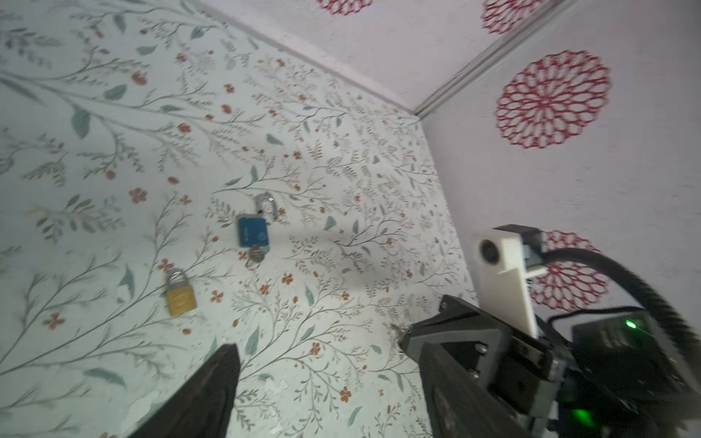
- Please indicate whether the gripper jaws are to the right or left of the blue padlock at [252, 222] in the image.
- Right
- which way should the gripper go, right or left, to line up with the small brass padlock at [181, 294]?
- Left
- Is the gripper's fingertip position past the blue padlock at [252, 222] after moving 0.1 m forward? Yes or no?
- No
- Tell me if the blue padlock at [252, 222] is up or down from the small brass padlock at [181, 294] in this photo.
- Up
